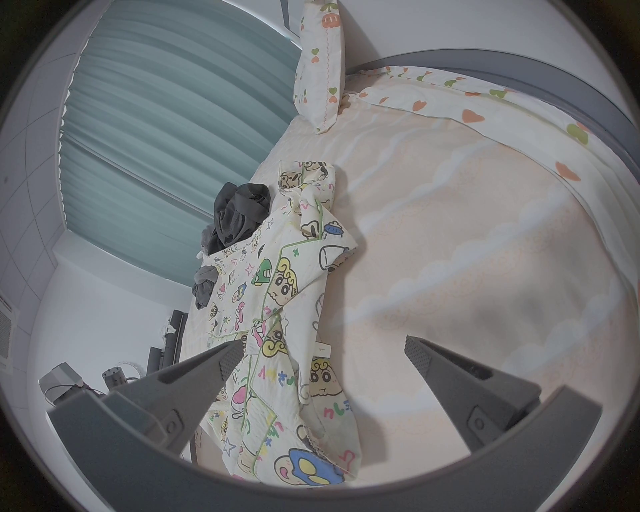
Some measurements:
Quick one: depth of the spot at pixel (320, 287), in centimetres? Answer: 15.9 centimeters
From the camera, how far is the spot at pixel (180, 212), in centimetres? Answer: 149.9 centimeters
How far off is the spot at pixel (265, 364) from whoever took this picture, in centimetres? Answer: 13.6 centimeters
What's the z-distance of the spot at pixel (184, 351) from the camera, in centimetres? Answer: 83.4 centimeters
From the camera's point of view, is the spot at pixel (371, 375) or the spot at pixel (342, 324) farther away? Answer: the spot at pixel (342, 324)
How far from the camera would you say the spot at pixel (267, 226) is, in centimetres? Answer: 35.1 centimeters
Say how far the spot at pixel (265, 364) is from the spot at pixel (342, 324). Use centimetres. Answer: 8.0 centimeters
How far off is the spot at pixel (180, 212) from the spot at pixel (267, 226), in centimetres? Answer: 183.2 centimeters
